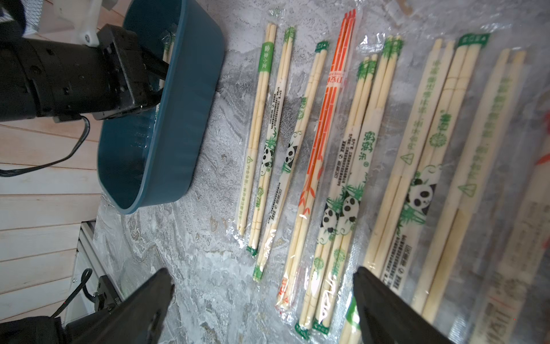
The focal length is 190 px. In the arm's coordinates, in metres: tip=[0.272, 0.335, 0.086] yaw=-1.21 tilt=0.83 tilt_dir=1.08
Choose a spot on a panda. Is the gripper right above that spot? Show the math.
Panda: pixel (329, 221)
Spot straight below the gripper: (318, 249)
Error right in the picture ≈ 0.010 m
Error up in the picture ≈ 0.021 m
Picture right, in the arm's axes = (cos(yaw), sin(yaw)) = (cos(-1.21), sin(-1.21)) = (0.353, -0.936)
Picture up, in the arm's axes = (-sin(yaw), cos(yaw)) = (0.936, 0.353)
Move = error right × picture right + error up × picture up = 0.010 × (0.353, -0.936) + 0.021 × (0.936, 0.353) = (0.023, -0.002) m
Goal = tip + move = (0.272, 0.335) + (0.023, -0.002) = (0.295, 0.333) m
Distance to move = √(0.023² + (-0.002)²) = 0.023 m
Lined up (within 0.02 m)? 0.023 ≥ 0.02, so no
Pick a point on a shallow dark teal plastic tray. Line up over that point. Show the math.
Shallow dark teal plastic tray: pixel (142, 141)
Spot straight below the gripper: (318, 249)
Error right in the picture ≈ -0.287 m
Error up in the picture ≈ 0.119 m
Picture right, in the arm's axes = (cos(yaw), sin(yaw)) = (cos(-1.21), sin(-1.21)) = (0.353, -0.936)
Picture up, in the arm's axes = (-sin(yaw), cos(yaw)) = (0.936, 0.353)
Move = error right × picture right + error up × picture up = -0.287 × (0.353, -0.936) + 0.119 × (0.936, 0.353) = (0.010, 0.311) m
Goal = tip + move = (0.272, 0.335) + (0.010, 0.311) = (0.282, 0.646) m
Distance to move = √(0.010² + 0.311²) = 0.311 m
Already lined up (within 0.02 m)? 0.311 ≥ 0.02, so no
